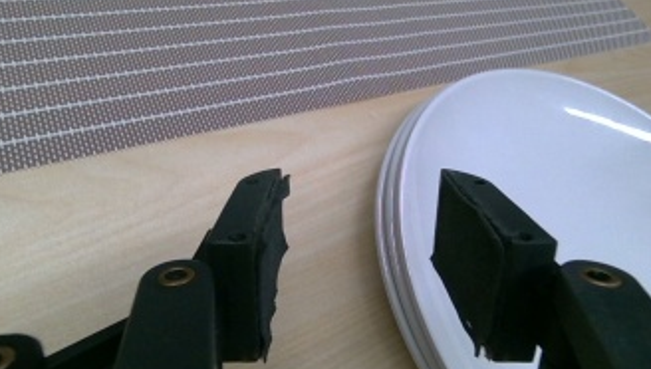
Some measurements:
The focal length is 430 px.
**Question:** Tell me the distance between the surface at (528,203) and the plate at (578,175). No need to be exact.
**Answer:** The surface at (528,203) and the plate at (578,175) sit about 40 mm from each other.

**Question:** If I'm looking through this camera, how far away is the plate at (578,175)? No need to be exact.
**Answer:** The distance from the camera to the plate at (578,175) comes out to 224 mm.

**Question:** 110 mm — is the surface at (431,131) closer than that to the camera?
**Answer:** nope

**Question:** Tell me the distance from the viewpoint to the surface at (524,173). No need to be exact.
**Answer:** The camera sees the surface at (524,173) at a depth of 215 mm.

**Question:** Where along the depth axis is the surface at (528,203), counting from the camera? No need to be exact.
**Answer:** The z-distance from the camera to the surface at (528,203) is 209 mm.

